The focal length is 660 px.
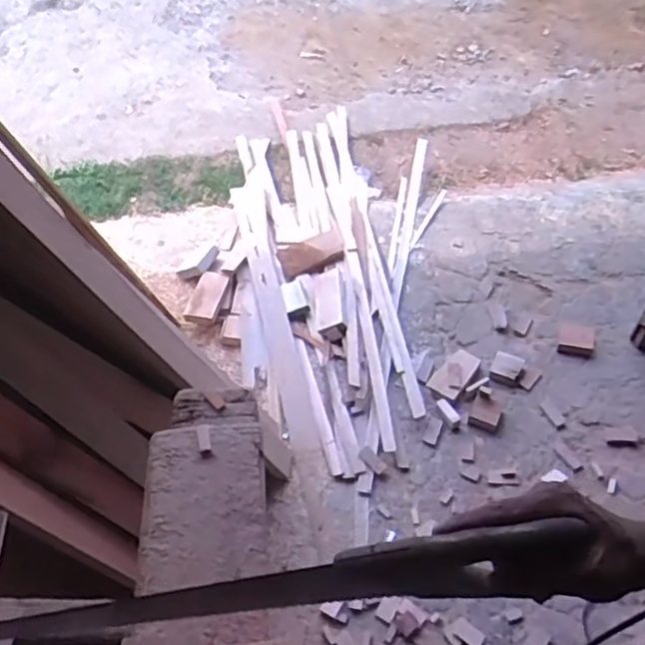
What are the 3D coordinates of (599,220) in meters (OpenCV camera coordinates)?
(0.841, -0.311, 2.003)

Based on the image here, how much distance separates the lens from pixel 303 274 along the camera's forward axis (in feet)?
6.03

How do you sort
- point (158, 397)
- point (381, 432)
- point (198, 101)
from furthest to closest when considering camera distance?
1. point (198, 101)
2. point (381, 432)
3. point (158, 397)

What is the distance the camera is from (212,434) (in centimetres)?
80.4

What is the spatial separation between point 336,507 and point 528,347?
26.63 inches

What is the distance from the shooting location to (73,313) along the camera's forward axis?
3.556ft

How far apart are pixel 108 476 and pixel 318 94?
6.335 ft

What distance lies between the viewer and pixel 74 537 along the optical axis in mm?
1138

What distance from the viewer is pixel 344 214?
1.97 metres

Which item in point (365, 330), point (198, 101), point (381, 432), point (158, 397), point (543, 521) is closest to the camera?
point (543, 521)

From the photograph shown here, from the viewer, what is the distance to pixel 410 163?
232.9 cm

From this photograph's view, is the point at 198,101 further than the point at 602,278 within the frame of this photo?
Yes

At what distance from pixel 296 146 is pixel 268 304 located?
0.70 meters

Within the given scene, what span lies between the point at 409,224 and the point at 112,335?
115.2 centimetres

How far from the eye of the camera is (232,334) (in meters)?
1.73

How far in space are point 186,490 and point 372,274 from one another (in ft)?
3.91

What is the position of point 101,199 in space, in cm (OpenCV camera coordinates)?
(-74.1, -41.3, 221.1)

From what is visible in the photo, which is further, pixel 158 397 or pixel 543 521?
pixel 158 397

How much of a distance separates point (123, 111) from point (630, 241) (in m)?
1.87

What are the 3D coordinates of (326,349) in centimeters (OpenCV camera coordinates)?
(1.2, 7.1, 170.5)

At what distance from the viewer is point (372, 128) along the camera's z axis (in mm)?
2424

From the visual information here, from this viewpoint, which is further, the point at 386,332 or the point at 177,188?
the point at 177,188

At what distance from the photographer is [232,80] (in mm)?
2687
